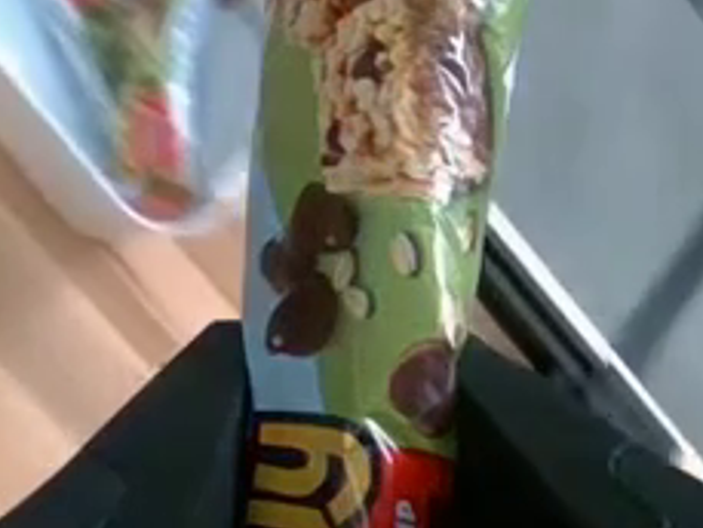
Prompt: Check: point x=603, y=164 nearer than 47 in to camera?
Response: no

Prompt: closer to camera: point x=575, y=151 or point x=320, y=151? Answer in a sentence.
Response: The closer one is point x=320, y=151.

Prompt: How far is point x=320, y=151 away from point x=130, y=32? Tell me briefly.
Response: Best guess: 13.0 in.

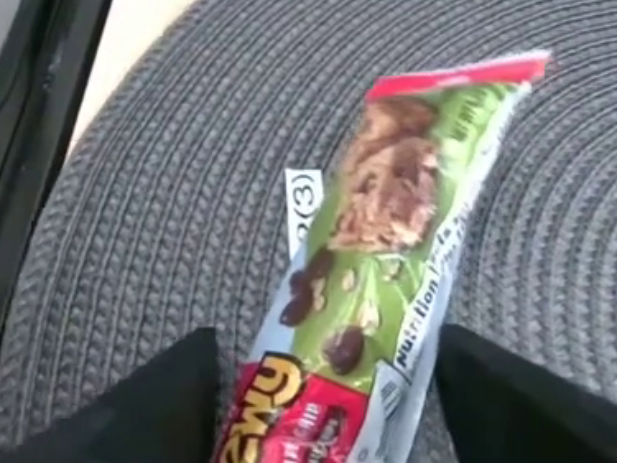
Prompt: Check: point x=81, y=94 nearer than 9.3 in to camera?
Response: yes

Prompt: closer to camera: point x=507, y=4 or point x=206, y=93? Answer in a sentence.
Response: The closer one is point x=206, y=93.

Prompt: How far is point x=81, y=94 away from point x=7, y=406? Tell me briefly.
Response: Best guess: 3.0 in.

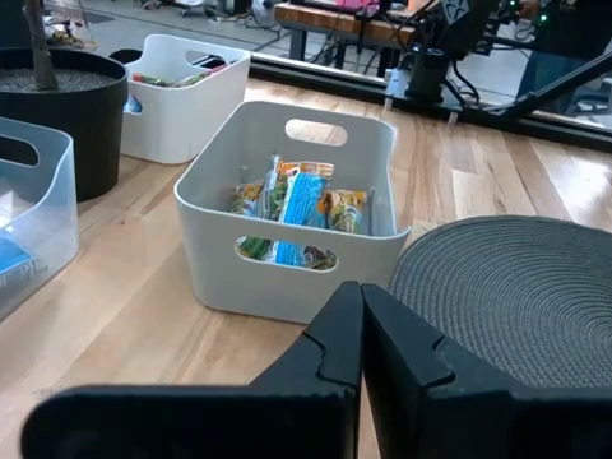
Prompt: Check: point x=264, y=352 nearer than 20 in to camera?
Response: yes

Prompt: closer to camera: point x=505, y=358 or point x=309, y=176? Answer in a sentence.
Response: The closer one is point x=505, y=358.

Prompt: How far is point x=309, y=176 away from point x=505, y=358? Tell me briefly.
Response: Best guess: 7.7 in.

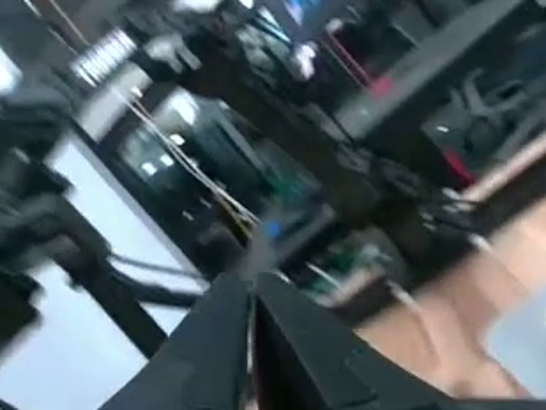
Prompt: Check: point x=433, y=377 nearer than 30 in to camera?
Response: yes

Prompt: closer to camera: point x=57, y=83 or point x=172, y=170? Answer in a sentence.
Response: The closer one is point x=57, y=83.

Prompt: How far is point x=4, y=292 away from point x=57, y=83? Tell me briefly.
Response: Best guess: 8.2 in.

